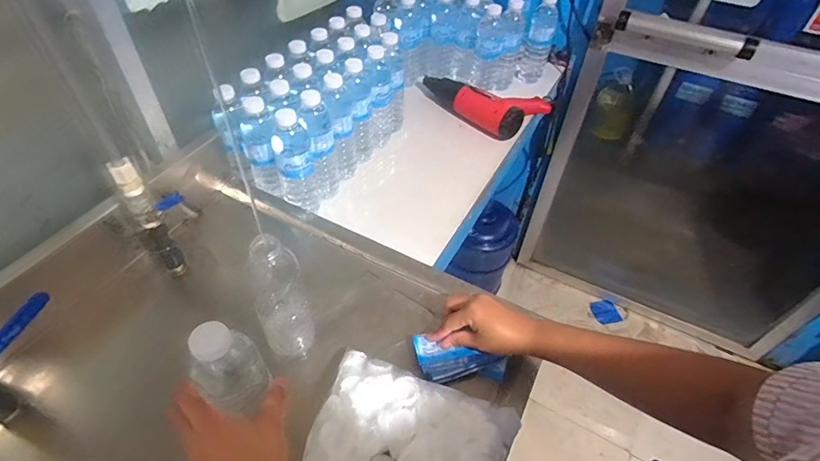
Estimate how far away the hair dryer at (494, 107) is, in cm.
104.0
